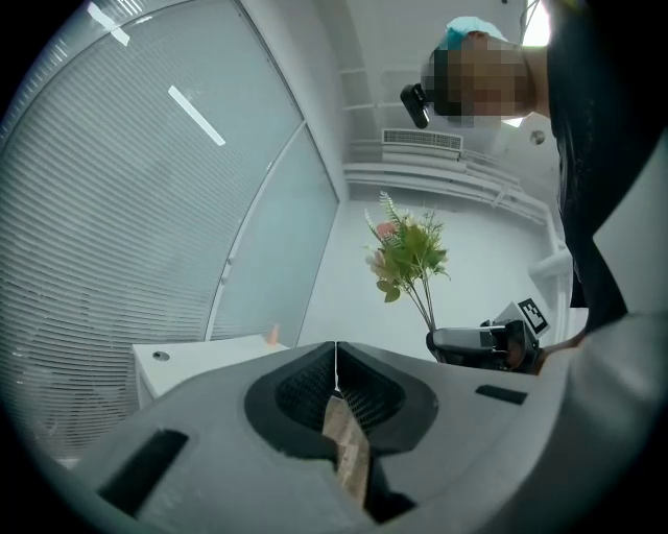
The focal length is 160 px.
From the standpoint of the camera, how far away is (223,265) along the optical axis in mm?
724

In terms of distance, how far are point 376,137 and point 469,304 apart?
2.361 meters

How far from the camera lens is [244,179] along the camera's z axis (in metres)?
0.723

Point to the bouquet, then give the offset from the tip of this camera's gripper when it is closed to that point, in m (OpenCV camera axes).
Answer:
(409, 255), offset (0.098, -0.069, 0.100)

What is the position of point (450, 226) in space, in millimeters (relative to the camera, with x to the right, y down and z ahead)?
(1520, -514, 1773)

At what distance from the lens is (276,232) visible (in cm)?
105.1

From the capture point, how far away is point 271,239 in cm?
102.5

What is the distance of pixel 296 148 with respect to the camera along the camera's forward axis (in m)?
1.013

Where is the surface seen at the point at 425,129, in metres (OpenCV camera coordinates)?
(0.951, -1.433, 1.210)

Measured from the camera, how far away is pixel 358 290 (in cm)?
169.5

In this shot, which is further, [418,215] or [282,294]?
[418,215]

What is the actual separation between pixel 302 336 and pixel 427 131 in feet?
8.410

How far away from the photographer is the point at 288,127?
2.861ft

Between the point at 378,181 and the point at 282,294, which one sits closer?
the point at 282,294

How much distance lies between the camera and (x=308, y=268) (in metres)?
1.582

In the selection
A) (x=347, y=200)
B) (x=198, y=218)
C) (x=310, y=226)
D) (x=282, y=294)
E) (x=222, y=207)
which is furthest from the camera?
(x=347, y=200)

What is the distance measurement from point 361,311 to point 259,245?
1190 mm

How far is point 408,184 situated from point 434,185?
324 mm
